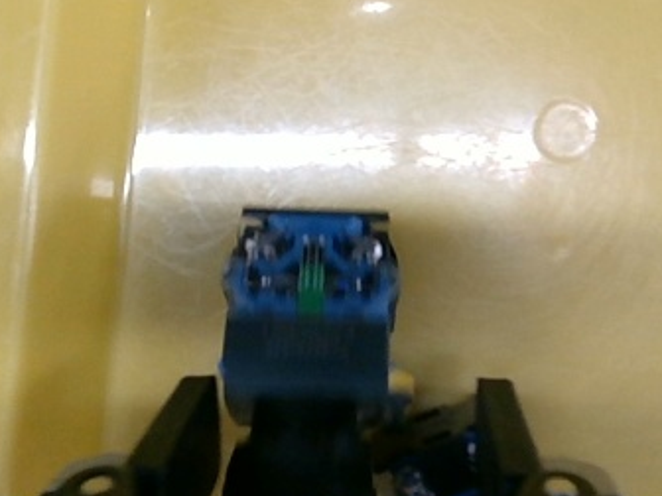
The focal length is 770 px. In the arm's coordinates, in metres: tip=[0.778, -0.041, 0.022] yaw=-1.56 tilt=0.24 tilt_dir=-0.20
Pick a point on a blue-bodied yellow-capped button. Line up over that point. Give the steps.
Blue-bodied yellow-capped button: pixel (308, 310)
Going straight down, the gripper lands at: (350, 422)
Offset right in the image ≈ -0.008 m
Offset up in the image ≈ 0.026 m
Image right, in the arm's axes = (cos(yaw), sin(yaw)) = (cos(-1.56), sin(-1.56)) = (0.011, -1.000)
Image up, in the arm's axes = (-sin(yaw), cos(yaw)) = (1.000, 0.011)
Move = offset right × image right + offset up × image up = -0.008 × (0.011, -1.000) + 0.026 × (1.000, 0.011) = (0.026, 0.008) m
Target = tip + move = (0.778, -0.041) + (0.026, 0.008) = (0.804, -0.033) m
Distance to move = √(0.026² + 0.008²) = 0.027 m
Lined up before the move (within 0.02 m)? 0.027 ≥ 0.02, so no
